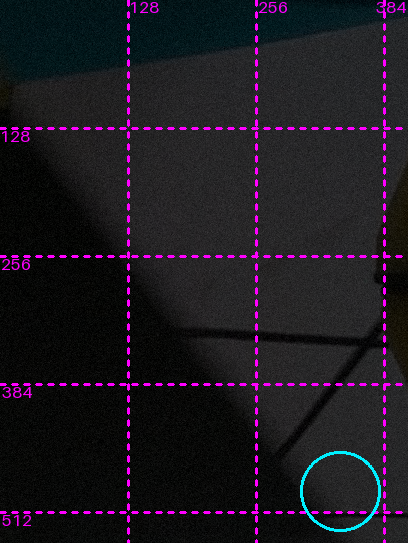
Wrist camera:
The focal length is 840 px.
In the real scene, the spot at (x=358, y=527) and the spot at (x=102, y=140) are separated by 213 millimetres, point to point.
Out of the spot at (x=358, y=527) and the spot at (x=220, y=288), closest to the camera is the spot at (x=220, y=288).
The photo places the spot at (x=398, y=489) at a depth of 290 millimetres.
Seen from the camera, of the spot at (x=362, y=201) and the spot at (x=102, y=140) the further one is the spot at (x=362, y=201).
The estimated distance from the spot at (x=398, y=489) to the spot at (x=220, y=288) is 137 millimetres.
